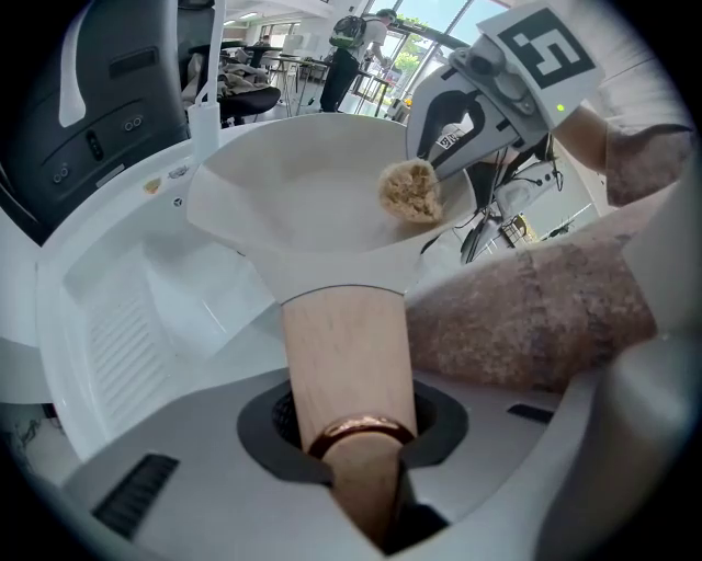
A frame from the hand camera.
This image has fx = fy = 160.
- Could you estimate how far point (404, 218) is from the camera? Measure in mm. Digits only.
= 133
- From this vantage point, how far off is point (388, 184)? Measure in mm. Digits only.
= 122
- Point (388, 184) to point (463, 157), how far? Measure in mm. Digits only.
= 78
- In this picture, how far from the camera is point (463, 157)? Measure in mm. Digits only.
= 111
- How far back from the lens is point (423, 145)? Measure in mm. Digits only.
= 122
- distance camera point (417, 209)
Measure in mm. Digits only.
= 124
